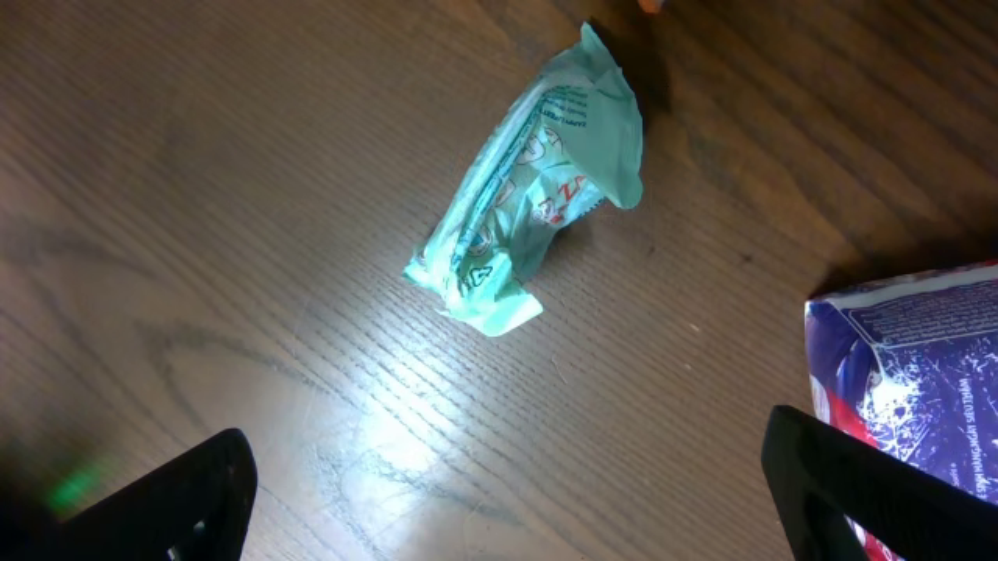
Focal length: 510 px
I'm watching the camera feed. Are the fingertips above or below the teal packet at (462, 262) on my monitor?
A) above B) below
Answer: B)
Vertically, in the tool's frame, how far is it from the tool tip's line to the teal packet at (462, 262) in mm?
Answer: up: 4 mm
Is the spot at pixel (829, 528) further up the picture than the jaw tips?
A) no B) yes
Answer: A)
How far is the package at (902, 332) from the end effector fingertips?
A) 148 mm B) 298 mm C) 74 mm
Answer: A)
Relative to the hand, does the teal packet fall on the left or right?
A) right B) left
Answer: B)
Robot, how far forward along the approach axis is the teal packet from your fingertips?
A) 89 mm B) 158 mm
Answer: A)
